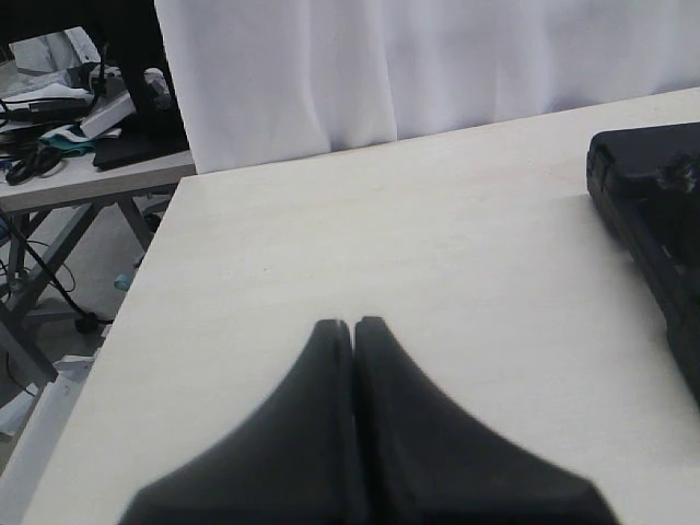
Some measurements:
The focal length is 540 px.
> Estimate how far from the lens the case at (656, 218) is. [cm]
38.9 cm.
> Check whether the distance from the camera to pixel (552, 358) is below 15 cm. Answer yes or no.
No.
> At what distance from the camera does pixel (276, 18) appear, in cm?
59.7 cm.
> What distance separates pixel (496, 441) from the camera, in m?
0.068 m.
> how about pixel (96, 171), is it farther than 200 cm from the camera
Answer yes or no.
No.
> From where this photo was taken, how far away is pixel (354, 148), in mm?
691 mm.
